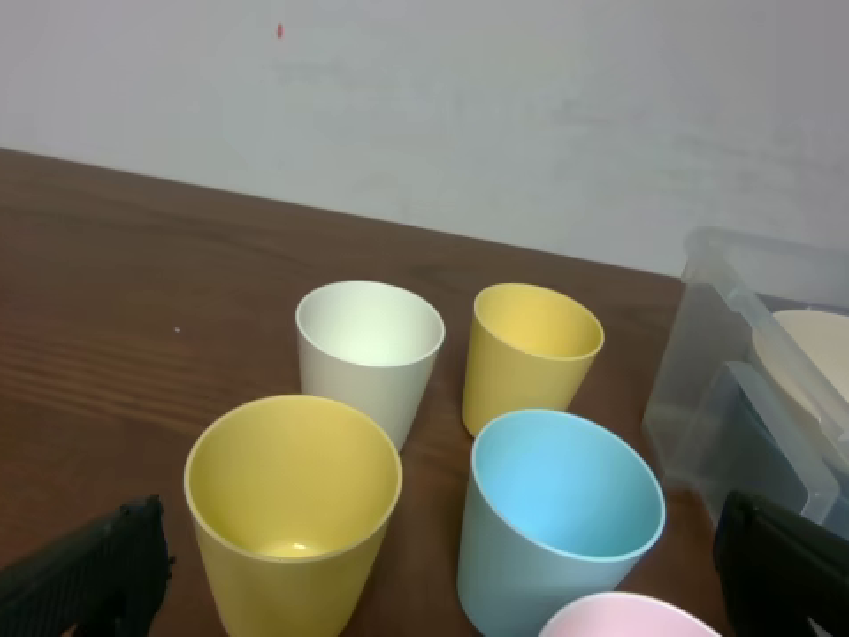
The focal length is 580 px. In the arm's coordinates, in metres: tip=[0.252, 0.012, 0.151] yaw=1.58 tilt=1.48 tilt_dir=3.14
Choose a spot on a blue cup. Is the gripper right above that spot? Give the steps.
Blue cup: at (565, 505)
Where the gripper would land: below the picture
Gap right in the picture ≈ 0.089 m
Gap up in the picture ≈ 0.123 m
Picture right, in the arm's axes = (cos(yaw), sin(yaw)) = (cos(1.58), sin(1.58)) = (-0.009, 1.000)
Picture up, in the arm's axes = (-sin(yaw), cos(yaw)) = (-1.000, -0.009)
Move = gap right × picture right + gap up × picture up = 0.089 × (-0.009, 1.000) + 0.123 × (-1.000, -0.009) = (-0.124, 0.088) m
Target = tip + move = (0.252, 0.012) + (-0.124, 0.088) = (0.128, 0.100) m
Length of the move = √((-0.124)² + 0.088²) = 0.152 m
Lined up (within 0.02 m)? 0.152 ≥ 0.02, so no
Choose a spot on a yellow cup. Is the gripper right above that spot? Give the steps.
Yellow cup: at (538, 333)
Where the gripper would land: below the picture
Gap right in the picture ≈ 0.088 m
Gap up in the picture ≈ 0.238 m
Picture right, in the arm's axes = (cos(yaw), sin(yaw)) = (cos(1.58), sin(1.58)) = (-0.009, 1.000)
Picture up, in the arm's axes = (-sin(yaw), cos(yaw)) = (-1.000, -0.009)
Move = gap right × picture right + gap up × picture up = 0.088 × (-0.009, 1.000) + 0.238 × (-1.000, -0.009) = (-0.239, 0.086) m
Target = tip + move = (0.252, 0.012) + (-0.239, 0.086) = (0.013, 0.098) m
Length of the move = √((-0.239)² + 0.086²) = 0.254 m
Lined up (within 0.02 m)? 0.254 ≥ 0.02, so no
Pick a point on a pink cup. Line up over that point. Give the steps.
Pink cup: at (596, 609)
Where the gripper would land: below the picture
Gap right in the picture ≈ 0.080 m
Gap up in the picture ≈ 0.054 m
Picture right, in the arm's axes = (cos(yaw), sin(yaw)) = (cos(1.58), sin(1.58)) = (-0.009, 1.000)
Picture up, in the arm's axes = (-sin(yaw), cos(yaw)) = (-1.000, -0.009)
Move = gap right × picture right + gap up × picture up = 0.080 × (-0.009, 1.000) + 0.054 × (-1.000, -0.009) = (-0.055, 0.080) m
Target = tip + move = (0.252, 0.012) + (-0.055, 0.080) = (0.197, 0.092) m
Length of the move = √((-0.055)² + 0.080²) = 0.097 m
Already lined up (within 0.02 m)? 0.097 ≥ 0.02, so no
